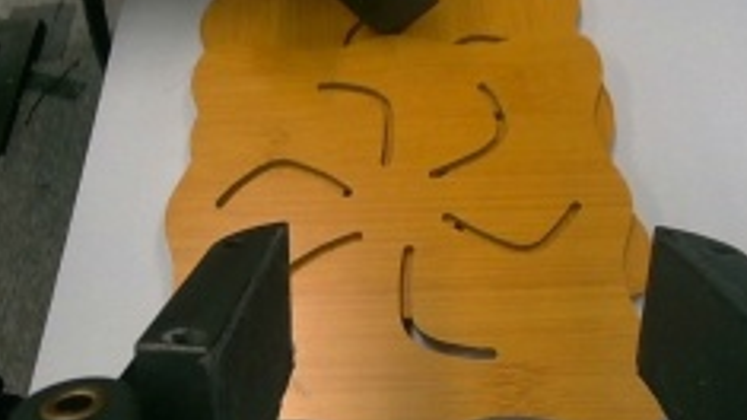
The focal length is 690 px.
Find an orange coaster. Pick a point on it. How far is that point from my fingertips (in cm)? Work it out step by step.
Where the fingertips would meet: pixel (454, 263), depth ≈ 11.2 cm
Orange coaster: pixel (418, 141), depth ≈ 22.1 cm
Ahead = object depth − fingertip depth = 22.1 − 11.2 = 10.9 cm
Right of the fingertips ≈ -0.3 cm
Down from the fingertips ≈ -3.2 cm
Total distance = √(ahead² + right² + down²) = √(10.9² + (-0.3)² + (-3.2)²) = 11.4 cm
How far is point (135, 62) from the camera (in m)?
0.257
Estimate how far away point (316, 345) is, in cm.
18.9
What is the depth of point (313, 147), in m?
0.221
